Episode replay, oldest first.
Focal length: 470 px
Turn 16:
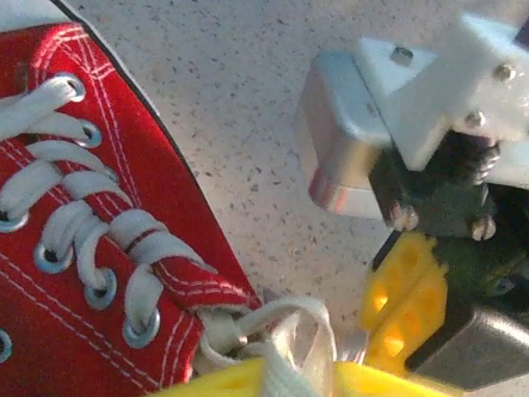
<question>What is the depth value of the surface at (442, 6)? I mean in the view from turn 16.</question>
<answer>The z-distance from the camera to the surface at (442, 6) is 35.4 centimeters.</answer>
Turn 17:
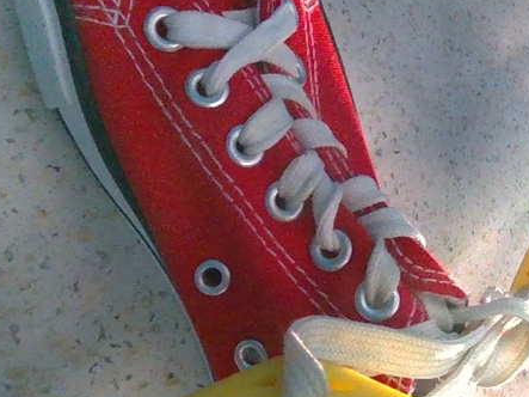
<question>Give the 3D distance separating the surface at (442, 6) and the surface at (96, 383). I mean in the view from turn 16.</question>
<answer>The estimated distance from the surface at (96, 383) to the surface at (442, 6) is 36.0 centimeters.</answer>
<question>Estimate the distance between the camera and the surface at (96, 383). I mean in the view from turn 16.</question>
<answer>Looking through the camera, the surface at (96, 383) is about 10.1 centimeters away.</answer>
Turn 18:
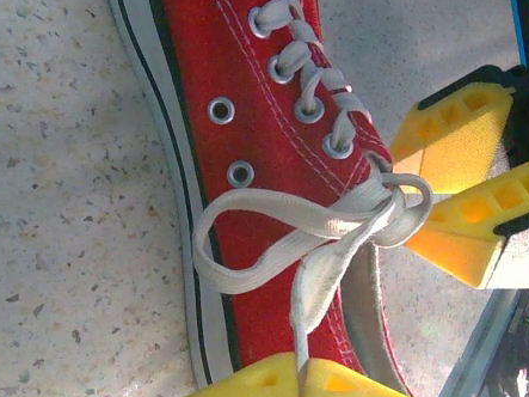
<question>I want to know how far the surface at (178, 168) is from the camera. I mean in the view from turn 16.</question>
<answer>Looking through the camera, the surface at (178, 168) is about 15.7 centimeters away.</answer>
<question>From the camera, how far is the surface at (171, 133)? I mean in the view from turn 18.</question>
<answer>The camera sees the surface at (171, 133) at a depth of 16.3 centimeters.</answer>
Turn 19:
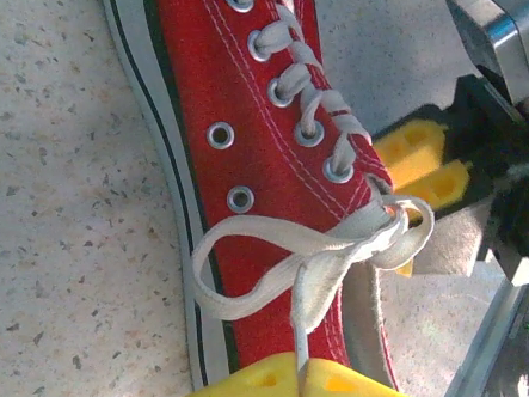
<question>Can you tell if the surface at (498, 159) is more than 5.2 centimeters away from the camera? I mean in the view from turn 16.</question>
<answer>yep</answer>
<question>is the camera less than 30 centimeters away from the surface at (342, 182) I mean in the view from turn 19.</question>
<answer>yep</answer>
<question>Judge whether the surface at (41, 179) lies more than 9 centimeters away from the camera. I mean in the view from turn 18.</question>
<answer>yep</answer>
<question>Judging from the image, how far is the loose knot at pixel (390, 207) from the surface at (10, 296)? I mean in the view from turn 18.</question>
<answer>The straight-line distance between the loose knot at pixel (390, 207) and the surface at (10, 296) is 11.1 centimeters.</answer>
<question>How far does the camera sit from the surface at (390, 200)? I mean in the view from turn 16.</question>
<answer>The image puts the surface at (390, 200) at a depth of 9.9 centimeters.</answer>
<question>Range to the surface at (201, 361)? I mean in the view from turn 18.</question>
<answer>The surface at (201, 361) has a depth from the camera of 16.5 centimeters.</answer>
